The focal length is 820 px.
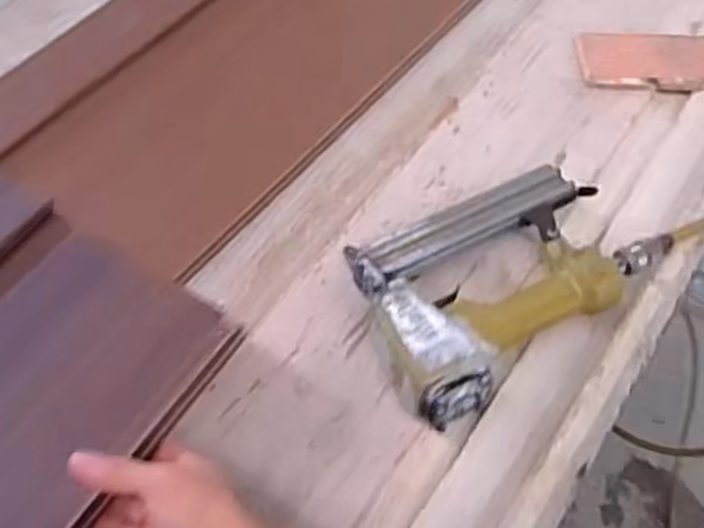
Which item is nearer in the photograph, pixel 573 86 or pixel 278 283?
pixel 278 283

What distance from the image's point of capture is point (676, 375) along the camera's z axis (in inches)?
59.48

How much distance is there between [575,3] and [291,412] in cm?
56.6

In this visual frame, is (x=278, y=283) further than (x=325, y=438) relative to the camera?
Yes

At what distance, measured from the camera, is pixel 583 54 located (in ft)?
2.859

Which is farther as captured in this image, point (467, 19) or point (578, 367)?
point (467, 19)

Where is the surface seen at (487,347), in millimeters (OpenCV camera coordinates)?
(101, 63, 622)

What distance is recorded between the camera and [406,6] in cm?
92.4

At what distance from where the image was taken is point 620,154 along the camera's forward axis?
31.69 inches

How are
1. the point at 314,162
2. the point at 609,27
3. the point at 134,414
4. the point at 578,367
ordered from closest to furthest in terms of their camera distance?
the point at 134,414 < the point at 578,367 < the point at 314,162 < the point at 609,27

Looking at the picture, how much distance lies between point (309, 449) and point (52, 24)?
0.538 meters

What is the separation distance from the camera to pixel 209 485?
44.8 centimetres

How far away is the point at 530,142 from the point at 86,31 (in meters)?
0.455

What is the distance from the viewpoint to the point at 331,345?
0.669 m

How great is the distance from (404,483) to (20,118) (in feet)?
1.638

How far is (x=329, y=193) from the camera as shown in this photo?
759 mm

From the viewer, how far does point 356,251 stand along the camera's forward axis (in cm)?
69.1

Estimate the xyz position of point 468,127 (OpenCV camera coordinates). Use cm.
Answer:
(11.3, -13.2, 80.8)

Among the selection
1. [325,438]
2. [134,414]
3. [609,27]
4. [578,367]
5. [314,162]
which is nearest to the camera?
[134,414]

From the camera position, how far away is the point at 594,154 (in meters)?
0.801

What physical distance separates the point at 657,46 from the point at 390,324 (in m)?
0.476

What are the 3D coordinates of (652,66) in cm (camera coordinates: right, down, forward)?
(30.9, -20.4, 86.5)

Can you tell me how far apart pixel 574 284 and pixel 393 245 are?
0.148m
